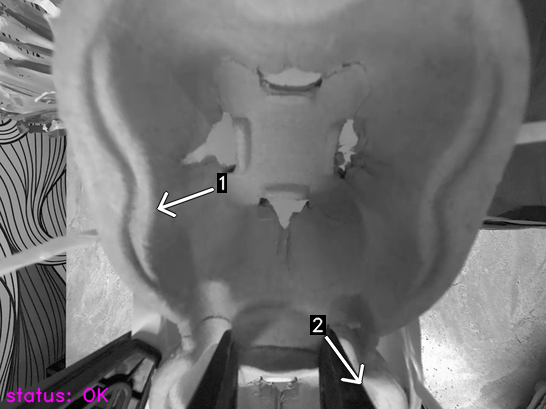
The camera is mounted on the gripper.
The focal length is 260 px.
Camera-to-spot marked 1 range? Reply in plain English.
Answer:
Looks like 77 mm.
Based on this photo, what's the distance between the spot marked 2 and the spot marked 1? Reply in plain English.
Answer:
Approximately 74 mm.
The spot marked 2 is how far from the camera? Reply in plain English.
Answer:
Estimated at 74 mm.
